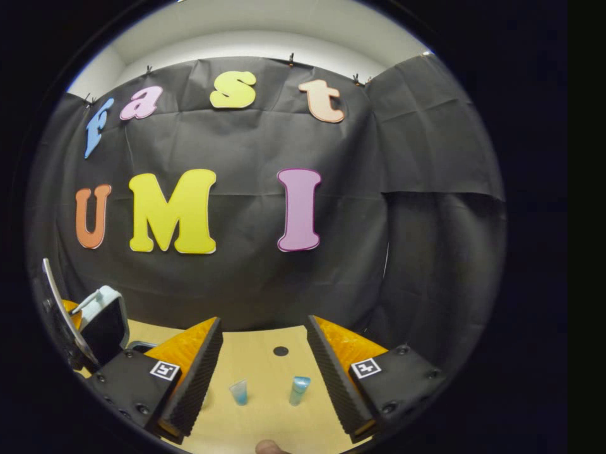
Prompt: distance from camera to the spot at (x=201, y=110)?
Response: ~64.2 cm

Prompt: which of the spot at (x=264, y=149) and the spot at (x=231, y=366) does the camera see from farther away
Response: the spot at (x=264, y=149)

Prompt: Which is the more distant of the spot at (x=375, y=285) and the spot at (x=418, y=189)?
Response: the spot at (x=375, y=285)

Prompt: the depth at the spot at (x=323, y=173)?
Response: ~78.6 cm

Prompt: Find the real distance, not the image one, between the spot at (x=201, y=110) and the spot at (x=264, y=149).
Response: ~34.1 cm

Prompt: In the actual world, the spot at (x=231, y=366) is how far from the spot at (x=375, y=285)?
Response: ~75.0 cm

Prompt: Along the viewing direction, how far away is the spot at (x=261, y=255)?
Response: ~70.5 cm

